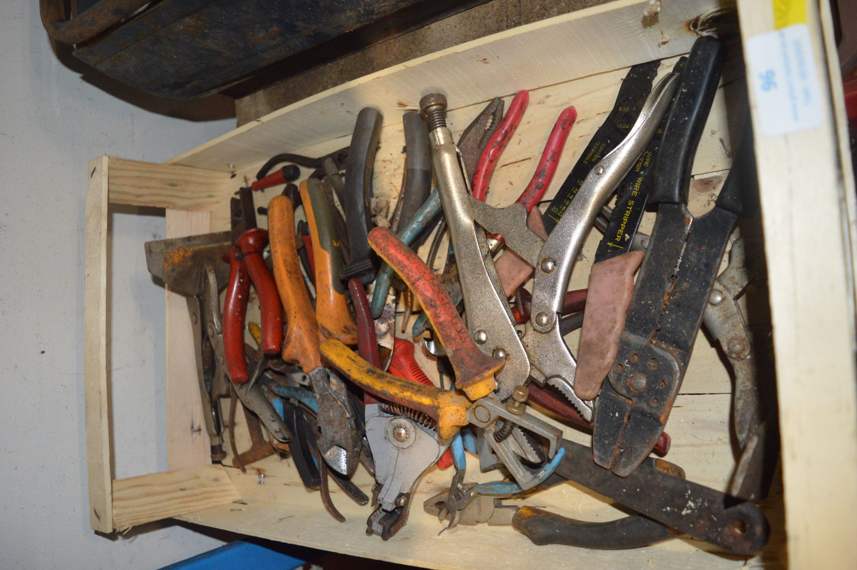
1. Give the depth of the pliers with orange handle at <309, 323> relative to the camera.
1: 12.6 inches 2: 8.5 inches 3: 5.7 inches 4: 18.7 inches
4: 18.7 inches
2. Let me know the depth of the rusty hand tool at <668, 277>.
1: 14.1 inches 2: 1.5 inches 3: 6.6 inches 4: 3.1 inches
1: 14.1 inches
3. I'm curious how wide the vise grip pliers at <542, 254> is.
1: 1.3 inches 2: 2.7 inches
2: 2.7 inches
4. How far away from the viewer does the vise grip pliers at <542, 254> sit?
1: 9.0 inches 2: 5.2 inches 3: 15.4 inches 4: 26.4 inches
3: 15.4 inches
